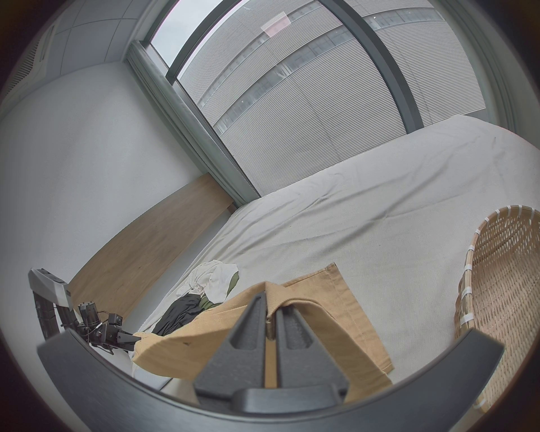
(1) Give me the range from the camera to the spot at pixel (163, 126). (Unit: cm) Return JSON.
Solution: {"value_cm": 109.8}
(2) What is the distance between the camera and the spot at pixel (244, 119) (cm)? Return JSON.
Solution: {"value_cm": 104.6}
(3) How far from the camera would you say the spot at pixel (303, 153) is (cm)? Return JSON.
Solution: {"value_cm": 104.0}
